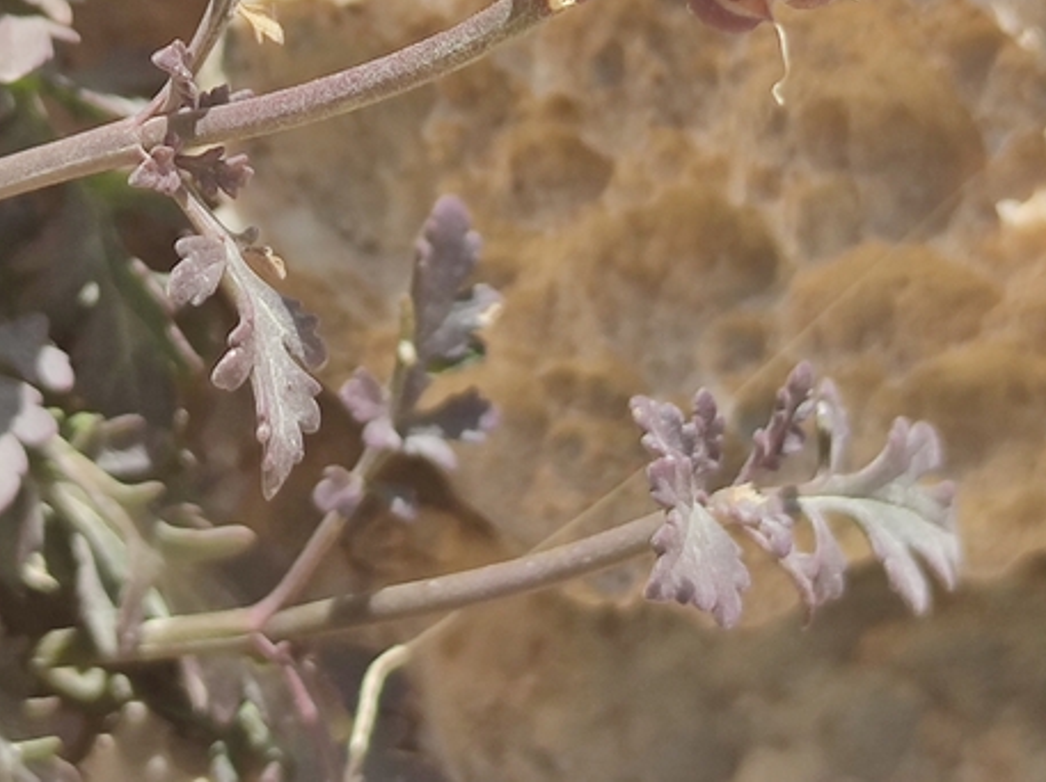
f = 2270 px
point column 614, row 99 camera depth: 0.124 metres
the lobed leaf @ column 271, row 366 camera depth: 0.093 metres
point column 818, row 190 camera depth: 0.129 metres
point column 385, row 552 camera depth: 0.135 metres
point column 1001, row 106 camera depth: 0.128 metres
